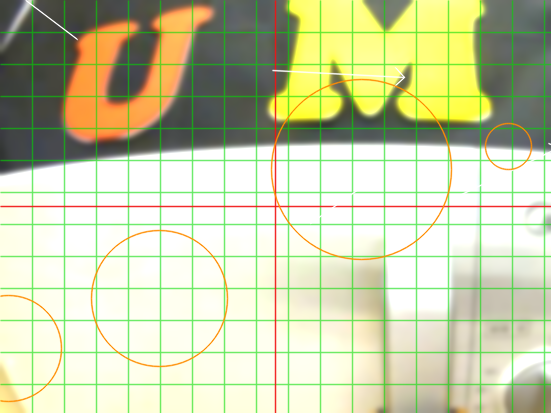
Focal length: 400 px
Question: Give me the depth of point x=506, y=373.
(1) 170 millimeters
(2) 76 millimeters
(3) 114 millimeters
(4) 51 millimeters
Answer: (3) 114 millimeters

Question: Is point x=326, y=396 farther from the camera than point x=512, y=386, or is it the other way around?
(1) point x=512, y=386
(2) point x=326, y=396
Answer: (2) point x=326, y=396

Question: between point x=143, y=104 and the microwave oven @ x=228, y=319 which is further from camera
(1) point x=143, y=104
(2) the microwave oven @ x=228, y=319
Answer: (1) point x=143, y=104

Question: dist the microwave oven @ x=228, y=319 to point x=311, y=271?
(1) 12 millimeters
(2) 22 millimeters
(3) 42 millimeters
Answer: (3) 42 millimeters

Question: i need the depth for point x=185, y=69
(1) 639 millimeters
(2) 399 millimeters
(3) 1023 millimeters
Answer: (1) 639 millimeters

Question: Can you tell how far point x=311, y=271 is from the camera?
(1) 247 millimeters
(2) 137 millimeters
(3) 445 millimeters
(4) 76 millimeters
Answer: (2) 137 millimeters

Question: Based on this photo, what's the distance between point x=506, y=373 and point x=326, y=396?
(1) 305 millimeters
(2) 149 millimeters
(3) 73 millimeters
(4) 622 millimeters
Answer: (3) 73 millimeters

